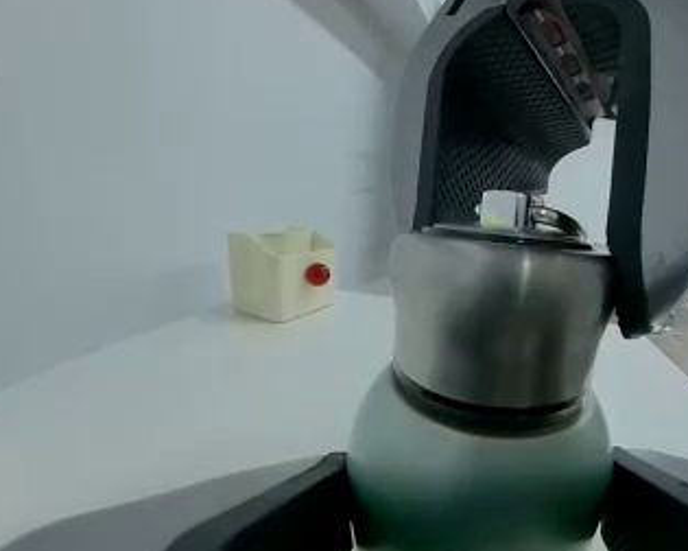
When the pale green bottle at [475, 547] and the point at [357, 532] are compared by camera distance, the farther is the point at [357, 532].
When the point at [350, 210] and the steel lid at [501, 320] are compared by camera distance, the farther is the point at [350, 210].
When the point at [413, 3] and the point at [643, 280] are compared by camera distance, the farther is the point at [413, 3].
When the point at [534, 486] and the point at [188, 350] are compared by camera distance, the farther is the point at [188, 350].
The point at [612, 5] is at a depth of 1.9 inches.
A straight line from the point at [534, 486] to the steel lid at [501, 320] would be 1.7 inches long.
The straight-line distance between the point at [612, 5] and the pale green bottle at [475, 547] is 5.6 inches.
